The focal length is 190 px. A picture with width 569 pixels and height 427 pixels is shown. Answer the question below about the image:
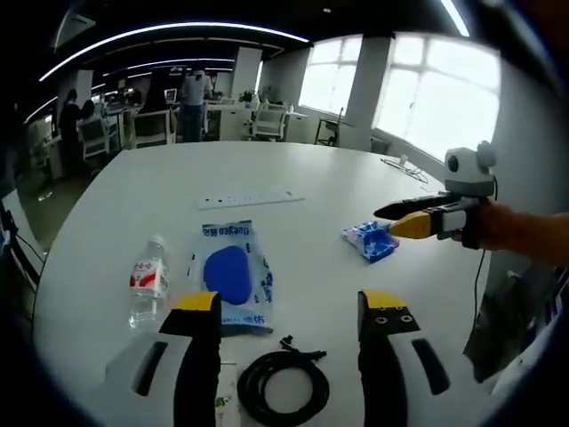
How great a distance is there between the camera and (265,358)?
174mm

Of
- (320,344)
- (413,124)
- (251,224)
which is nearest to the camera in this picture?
(320,344)

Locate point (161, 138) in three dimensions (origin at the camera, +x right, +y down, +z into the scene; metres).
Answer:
(-1.396, -0.792, 1.576)

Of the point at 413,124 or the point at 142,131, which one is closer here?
the point at 142,131

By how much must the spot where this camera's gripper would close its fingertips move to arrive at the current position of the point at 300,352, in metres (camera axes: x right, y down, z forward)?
(0.015, 0.125, 0.060)

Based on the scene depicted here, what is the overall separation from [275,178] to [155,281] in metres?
0.49

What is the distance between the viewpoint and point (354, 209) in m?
0.54

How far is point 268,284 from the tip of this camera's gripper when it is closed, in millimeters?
168

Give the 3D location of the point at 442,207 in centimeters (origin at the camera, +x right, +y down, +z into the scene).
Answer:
(17.4, -0.4, 16.2)

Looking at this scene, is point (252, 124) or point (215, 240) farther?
point (252, 124)

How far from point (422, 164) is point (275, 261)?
2389mm

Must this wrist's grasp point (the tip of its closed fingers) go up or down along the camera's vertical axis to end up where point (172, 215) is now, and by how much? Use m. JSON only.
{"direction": "up", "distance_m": 0.040}

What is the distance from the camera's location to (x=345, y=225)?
0.46 metres

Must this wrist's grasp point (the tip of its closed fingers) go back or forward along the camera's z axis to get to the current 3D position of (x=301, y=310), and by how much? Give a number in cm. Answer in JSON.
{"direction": "forward", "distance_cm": 12.9}

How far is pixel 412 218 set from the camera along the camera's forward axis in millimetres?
165

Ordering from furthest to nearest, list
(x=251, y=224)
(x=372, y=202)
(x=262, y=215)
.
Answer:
(x=372, y=202) > (x=262, y=215) > (x=251, y=224)

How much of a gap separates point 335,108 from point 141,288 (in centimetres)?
377.6

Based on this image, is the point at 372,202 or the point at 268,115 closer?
the point at 372,202

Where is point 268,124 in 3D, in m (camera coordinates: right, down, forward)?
(-0.332, -1.386, 2.752)

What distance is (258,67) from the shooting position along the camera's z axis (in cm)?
441.0

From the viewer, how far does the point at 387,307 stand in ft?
0.27

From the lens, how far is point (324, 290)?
11.41 inches

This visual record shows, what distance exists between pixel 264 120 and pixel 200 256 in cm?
286.6

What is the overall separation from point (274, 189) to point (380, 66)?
2.95 meters

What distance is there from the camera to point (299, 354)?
181mm

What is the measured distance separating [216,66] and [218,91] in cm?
90.0

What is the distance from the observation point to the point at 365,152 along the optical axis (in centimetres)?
134.4
